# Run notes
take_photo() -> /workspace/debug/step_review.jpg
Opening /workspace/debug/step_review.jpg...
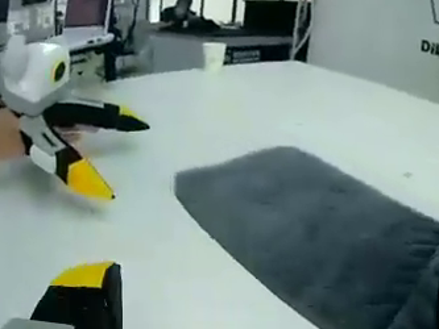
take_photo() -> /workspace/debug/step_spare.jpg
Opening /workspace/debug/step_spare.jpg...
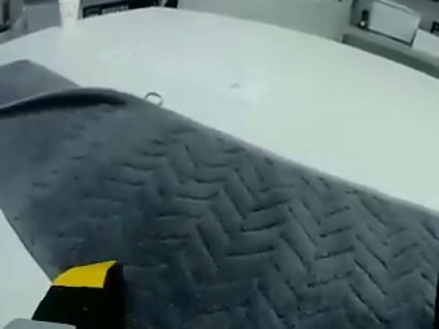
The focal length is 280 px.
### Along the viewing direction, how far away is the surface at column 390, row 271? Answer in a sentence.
The distance between the lens and the surface at column 390, row 271 is 141 mm.

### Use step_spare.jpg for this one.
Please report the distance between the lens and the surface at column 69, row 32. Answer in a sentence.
The camera sees the surface at column 69, row 32 at a depth of 621 mm.

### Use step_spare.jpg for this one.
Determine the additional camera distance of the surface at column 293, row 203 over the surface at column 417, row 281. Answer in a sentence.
The camera's distance to the surface at column 293, row 203 is greater than its distance to the surface at column 417, row 281 by 57 mm.

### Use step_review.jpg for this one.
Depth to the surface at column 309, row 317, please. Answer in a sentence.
Relative to the camera, the surface at column 309, row 317 sits at a depth of 160 mm.

